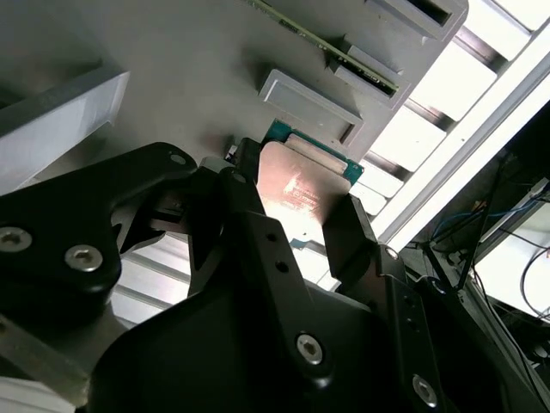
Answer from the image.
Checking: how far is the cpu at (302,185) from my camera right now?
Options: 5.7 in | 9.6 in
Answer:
5.7 in
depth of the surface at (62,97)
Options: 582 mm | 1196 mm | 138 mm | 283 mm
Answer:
138 mm
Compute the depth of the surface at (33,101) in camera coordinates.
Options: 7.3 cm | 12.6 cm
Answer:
12.6 cm
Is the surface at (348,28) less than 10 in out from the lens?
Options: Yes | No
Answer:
Yes
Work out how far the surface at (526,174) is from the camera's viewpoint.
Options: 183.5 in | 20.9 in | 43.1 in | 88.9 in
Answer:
43.1 in
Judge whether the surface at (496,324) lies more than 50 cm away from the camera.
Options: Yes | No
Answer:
Yes
